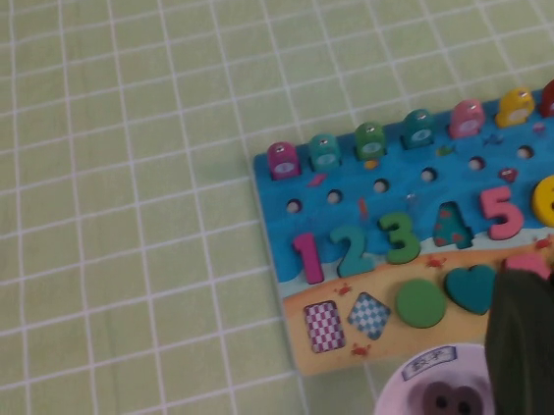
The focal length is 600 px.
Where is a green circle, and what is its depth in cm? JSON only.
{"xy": [421, 304], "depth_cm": 43.7}
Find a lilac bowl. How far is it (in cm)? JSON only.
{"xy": [393, 398], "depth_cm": 38.9}
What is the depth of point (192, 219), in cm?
49.9
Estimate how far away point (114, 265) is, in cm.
48.6
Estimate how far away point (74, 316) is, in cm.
46.9
